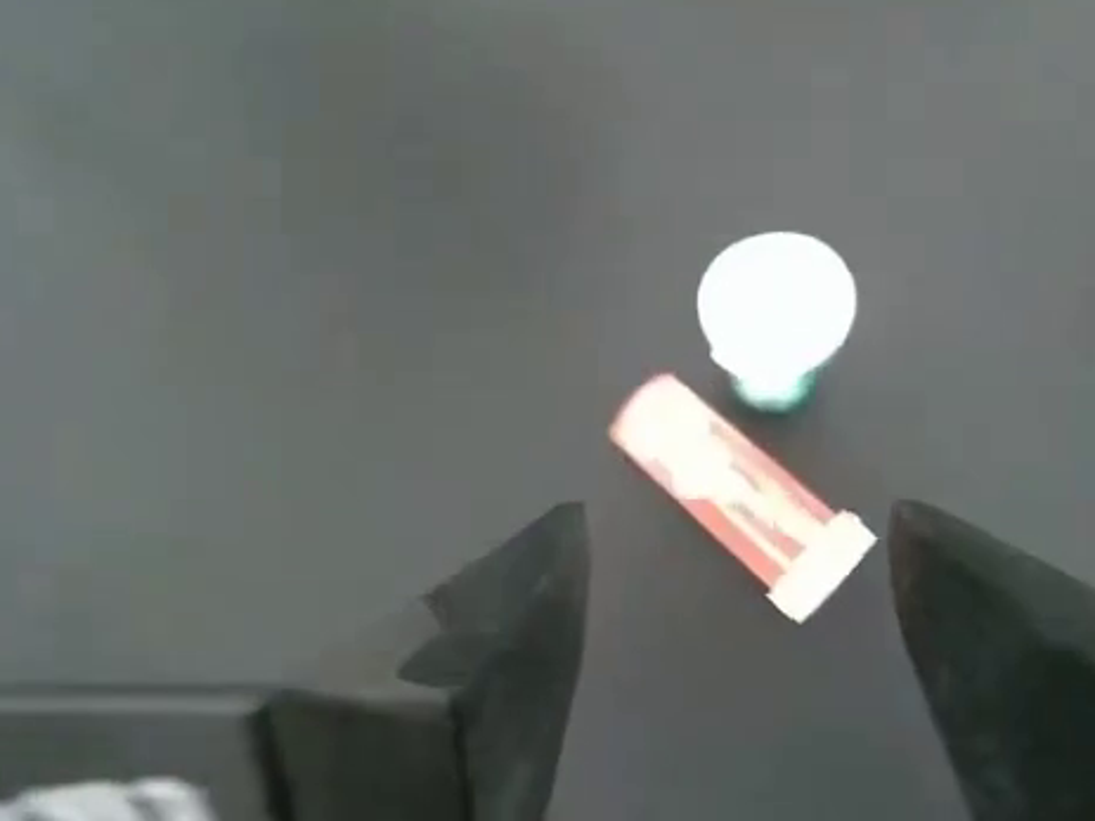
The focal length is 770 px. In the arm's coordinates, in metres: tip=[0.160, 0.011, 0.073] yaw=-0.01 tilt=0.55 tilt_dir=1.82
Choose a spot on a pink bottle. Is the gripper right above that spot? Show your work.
Pink bottle: pixel (729, 495)
Spot straight below the gripper: (754, 530)
Error right in the picture ≈ -0.006 m
Error up in the picture ≈ 0.008 m
Picture right, in the arm's axes = (cos(yaw), sin(yaw)) = (cos(-0.01), sin(-0.01)) = (1.000, -0.010)
Picture up, in the arm's axes = (-sin(yaw), cos(yaw)) = (0.010, 1.000)
Move = error right × picture right + error up × picture up = -0.006 × (1.000, -0.010) + 0.008 × (0.010, 1.000) = (-0.006, 0.008) m
New position = tip + move = (0.160, 0.011) + (-0.006, 0.008) = (0.154, 0.019) m
Distance to move = √((-0.006)² + 0.008²) = 0.010 m
Lined up (within 0.02 m)? 0.010 < 0.02, so yes
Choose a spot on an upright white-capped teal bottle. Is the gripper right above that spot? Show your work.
Upright white-capped teal bottle: pixel (776, 313)
Spot straight below the gripper: (754, 530)
Error right in the picture ≈ 0.007 m
Error up in the picture ≈ 0.039 m
Picture right, in the arm's axes = (cos(yaw), sin(yaw)) = (cos(-0.01), sin(-0.01)) = (1.000, -0.010)
Picture up, in the arm's axes = (-sin(yaw), cos(yaw)) = (0.010, 1.000)
Move = error right × picture right + error up × picture up = 0.007 × (1.000, -0.010) + 0.039 × (0.010, 1.000) = (0.007, 0.039) m
New position = tip + move = (0.160, 0.011) + (0.007, 0.039) = (0.167, 0.050) m
Distance to move = √(0.007² + 0.039²) = 0.040 m
Lined up (within 0.02 m)? 0.040 ≥ 0.02, so no
